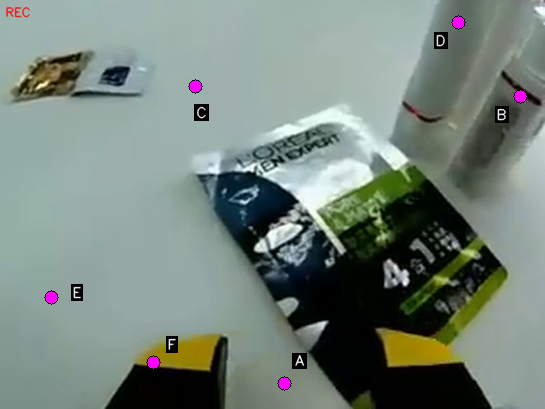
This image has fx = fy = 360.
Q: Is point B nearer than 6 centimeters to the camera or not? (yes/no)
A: no
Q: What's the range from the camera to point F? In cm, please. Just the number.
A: 8.6
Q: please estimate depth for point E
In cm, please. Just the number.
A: 15.0
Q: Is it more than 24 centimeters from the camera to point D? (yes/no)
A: no
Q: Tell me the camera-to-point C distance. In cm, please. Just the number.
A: 24.6
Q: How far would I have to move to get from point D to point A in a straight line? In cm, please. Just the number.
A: 18.7
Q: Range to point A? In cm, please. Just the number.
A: 13.9
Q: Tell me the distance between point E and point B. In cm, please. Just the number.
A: 25.7
